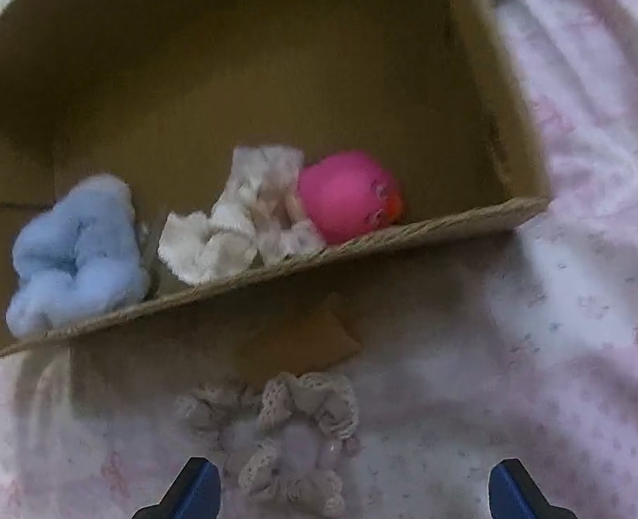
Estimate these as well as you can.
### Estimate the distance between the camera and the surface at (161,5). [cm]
The surface at (161,5) sits 21.3 centimetres from the camera.

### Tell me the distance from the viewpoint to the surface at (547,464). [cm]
Along the camera's viewing axis, the surface at (547,464) is 11.3 centimetres out.

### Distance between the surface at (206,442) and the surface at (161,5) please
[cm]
The surface at (161,5) lies at a distance from the surface at (206,442) of about 23.9 centimetres.

